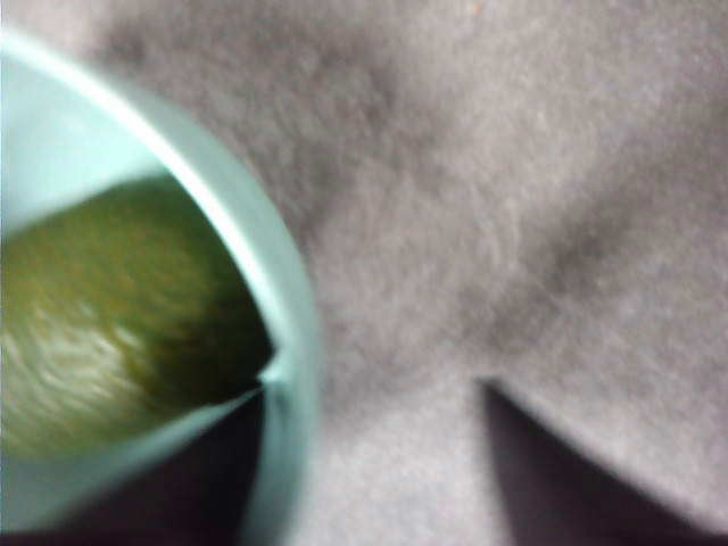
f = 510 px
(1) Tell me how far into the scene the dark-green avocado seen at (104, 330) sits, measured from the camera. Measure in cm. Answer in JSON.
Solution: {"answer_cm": 8.8}
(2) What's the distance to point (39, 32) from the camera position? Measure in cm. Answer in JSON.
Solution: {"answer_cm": 13.5}
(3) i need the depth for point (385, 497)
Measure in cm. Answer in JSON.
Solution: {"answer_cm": 14.8}
